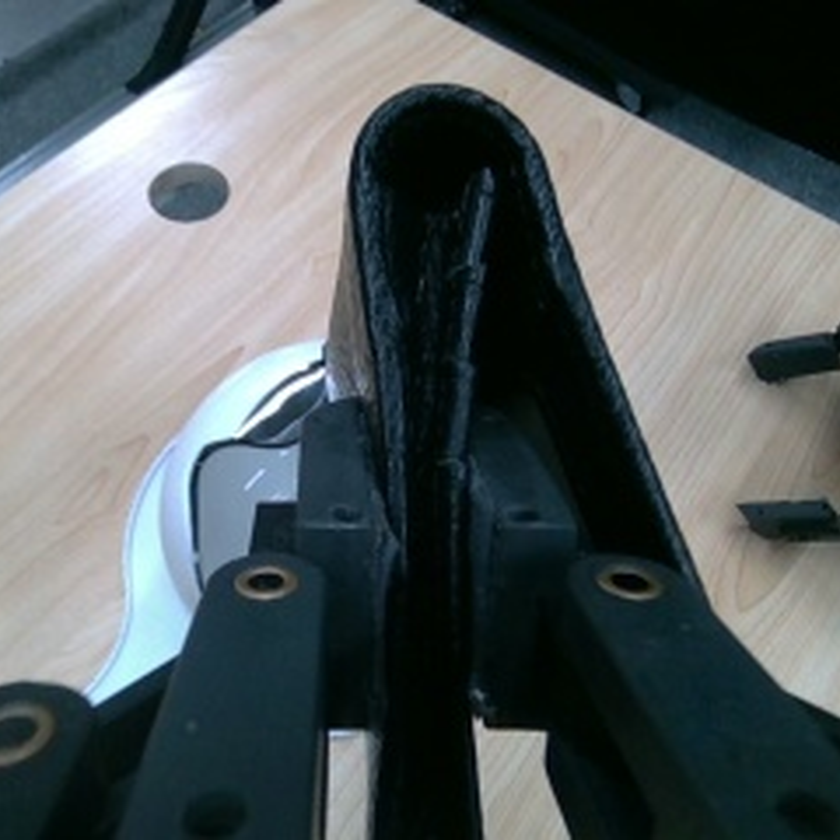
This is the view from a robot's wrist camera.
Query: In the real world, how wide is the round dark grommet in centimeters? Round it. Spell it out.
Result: Five centimetres
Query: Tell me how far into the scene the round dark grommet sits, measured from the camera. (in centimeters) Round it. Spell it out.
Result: Forty-six centimetres
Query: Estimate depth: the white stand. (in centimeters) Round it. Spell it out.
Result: Twenty-six centimetres
